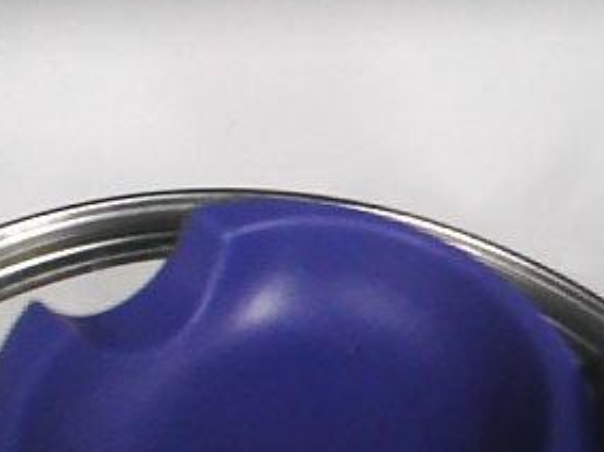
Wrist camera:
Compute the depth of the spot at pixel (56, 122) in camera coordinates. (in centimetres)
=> 38.2 cm
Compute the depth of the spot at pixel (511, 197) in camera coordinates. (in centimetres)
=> 45.6 cm
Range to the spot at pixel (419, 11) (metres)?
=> 0.404 m
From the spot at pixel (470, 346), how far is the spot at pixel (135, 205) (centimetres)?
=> 8.5 cm
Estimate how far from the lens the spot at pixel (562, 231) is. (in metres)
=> 0.473 m
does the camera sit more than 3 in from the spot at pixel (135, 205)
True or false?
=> true
